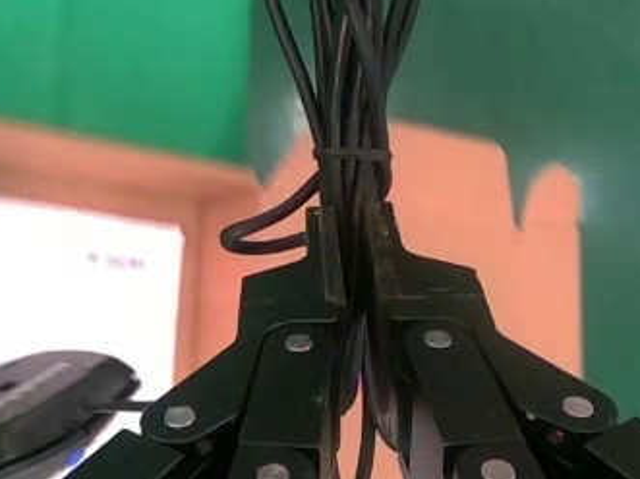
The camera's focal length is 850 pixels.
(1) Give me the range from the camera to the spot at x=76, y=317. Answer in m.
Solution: Its depth is about 0.407 m.
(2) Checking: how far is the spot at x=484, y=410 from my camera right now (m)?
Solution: Depth: 0.098 m.
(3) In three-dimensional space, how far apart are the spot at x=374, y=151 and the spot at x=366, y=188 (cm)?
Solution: Close to 0.7 cm.
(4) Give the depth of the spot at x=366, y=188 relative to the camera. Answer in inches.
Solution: 5.8 in, roughly.
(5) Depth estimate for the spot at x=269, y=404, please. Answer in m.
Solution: Looks like 0.102 m.
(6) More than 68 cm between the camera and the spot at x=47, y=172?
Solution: No
